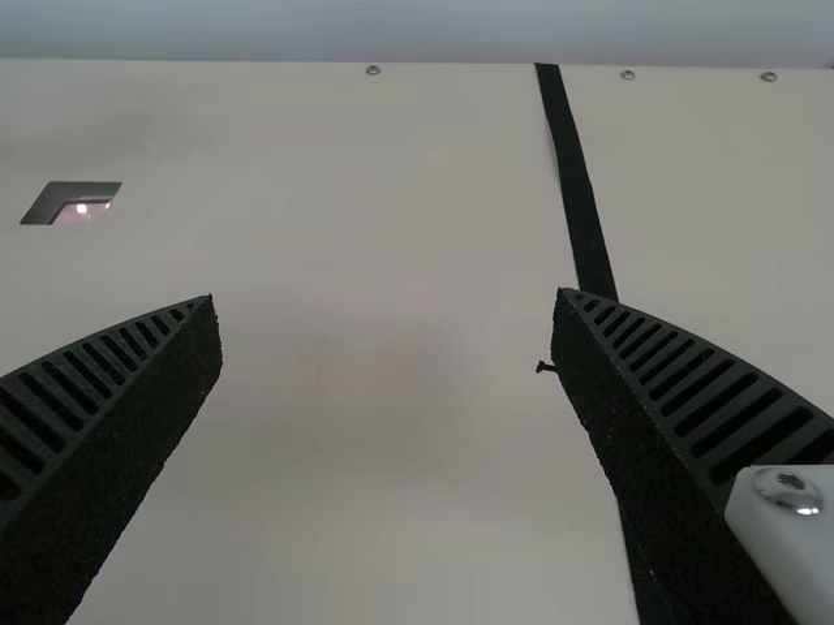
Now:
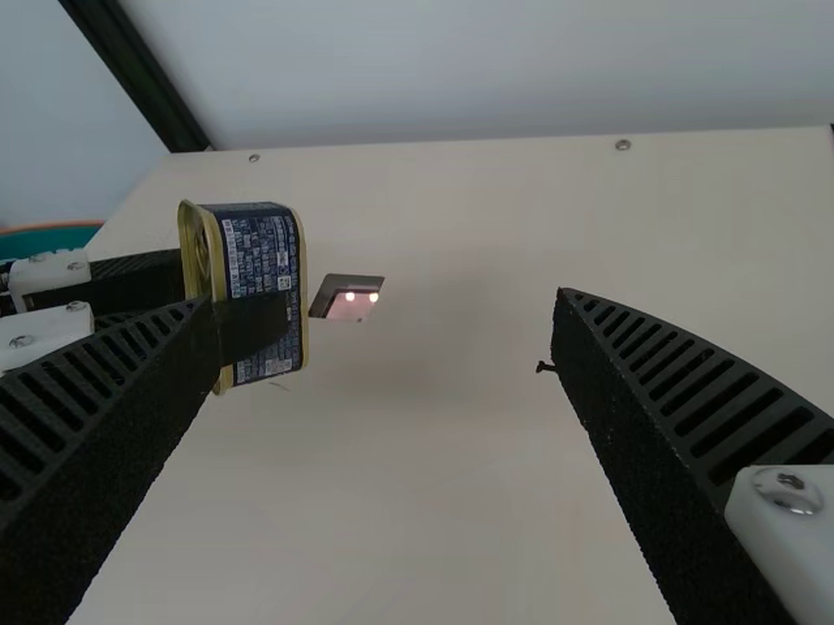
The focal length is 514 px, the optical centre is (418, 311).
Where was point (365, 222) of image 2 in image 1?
[102, 131]
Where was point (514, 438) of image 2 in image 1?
[257, 314]
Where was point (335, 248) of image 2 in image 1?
[63, 156]
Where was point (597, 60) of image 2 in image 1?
out of view
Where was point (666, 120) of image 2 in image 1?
[413, 56]
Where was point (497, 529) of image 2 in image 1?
[236, 396]
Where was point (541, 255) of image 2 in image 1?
[292, 159]
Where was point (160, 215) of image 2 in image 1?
out of view
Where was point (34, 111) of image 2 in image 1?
out of view
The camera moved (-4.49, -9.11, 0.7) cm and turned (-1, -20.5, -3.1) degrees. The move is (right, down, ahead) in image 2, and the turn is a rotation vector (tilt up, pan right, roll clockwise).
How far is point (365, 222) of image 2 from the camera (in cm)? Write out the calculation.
Same point in image 1: (102, 131)
Lens distortion: small
With the camera's turn undone = (102, 131) rotated by (1, 20.5, 3.1) degrees = (325, 135)
Disparity in y = 135 − 222 = -87 px
Pixels from centre = 135 − 311 = -176 px
Depth = (focal length × move down − pixels from centre × move ahead) / disparity = (514 × (-9.11) − (-176) × 0.7) / (-87) = (-4682.54 − (-123.2)) / (-87) = -4559.34 / (-87) = 52.4 cm
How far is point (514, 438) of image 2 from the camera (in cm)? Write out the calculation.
Same point in image 1: (257, 314)
Lens distortion: small
With the camera's turn undone = (257, 314) rotated by (1, 20.5, 3.1) degrees = (446, 302)
Disparity in y = 302 − 438 = -136 px
Pixels from centre = 302 − 311 = -9 px
Depth = (focal length × move down − pixels from centre × move ahead) / disparity = (514 × (-9.11) − (-9) × 0.7) / (-136) = (-4682.54 − (-6.3)) / (-136) = -4676.24 / (-136) = 34.4 cm
